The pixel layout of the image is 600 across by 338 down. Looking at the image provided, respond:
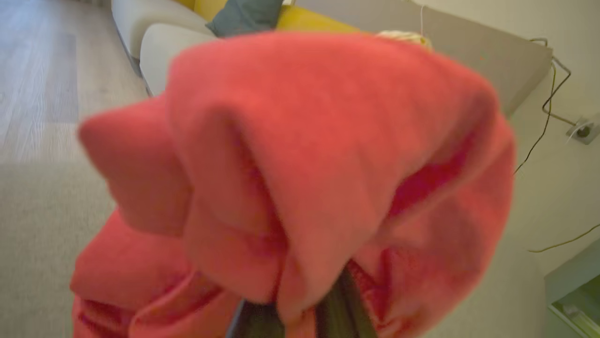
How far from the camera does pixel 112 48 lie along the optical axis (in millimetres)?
1516

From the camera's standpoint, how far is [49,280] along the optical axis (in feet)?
0.504

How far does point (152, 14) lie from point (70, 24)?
3.301 feet

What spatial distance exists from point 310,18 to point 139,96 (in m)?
0.920

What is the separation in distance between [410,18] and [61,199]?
133.8cm

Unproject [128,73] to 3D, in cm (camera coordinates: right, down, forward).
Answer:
(-97.4, -55.0, 130.1)

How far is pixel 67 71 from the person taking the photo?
1091 millimetres

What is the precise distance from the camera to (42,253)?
0.166 metres

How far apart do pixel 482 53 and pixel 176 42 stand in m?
1.200

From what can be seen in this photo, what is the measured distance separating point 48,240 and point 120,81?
4.467ft

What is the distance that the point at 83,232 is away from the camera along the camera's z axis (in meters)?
0.190

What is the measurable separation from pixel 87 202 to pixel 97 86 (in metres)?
1.217

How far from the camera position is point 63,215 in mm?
197

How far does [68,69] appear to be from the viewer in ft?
3.635

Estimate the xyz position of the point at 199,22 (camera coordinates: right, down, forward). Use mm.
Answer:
(-603, -890, 1387)

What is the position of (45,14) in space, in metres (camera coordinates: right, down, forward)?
(-1.906, -1.172, 1.617)

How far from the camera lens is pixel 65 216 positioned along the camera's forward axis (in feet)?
0.649

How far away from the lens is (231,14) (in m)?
1.289
